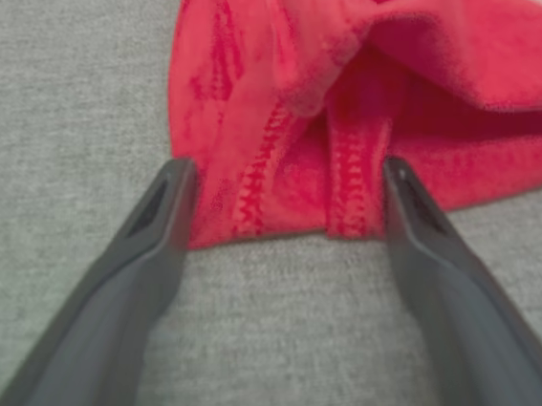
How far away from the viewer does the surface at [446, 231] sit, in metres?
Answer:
0.080
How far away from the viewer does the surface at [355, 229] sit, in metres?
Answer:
0.098
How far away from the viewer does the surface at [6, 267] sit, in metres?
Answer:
0.101
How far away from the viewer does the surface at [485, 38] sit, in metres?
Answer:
0.093
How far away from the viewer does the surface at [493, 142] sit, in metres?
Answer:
0.100
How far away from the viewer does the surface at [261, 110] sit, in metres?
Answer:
0.099
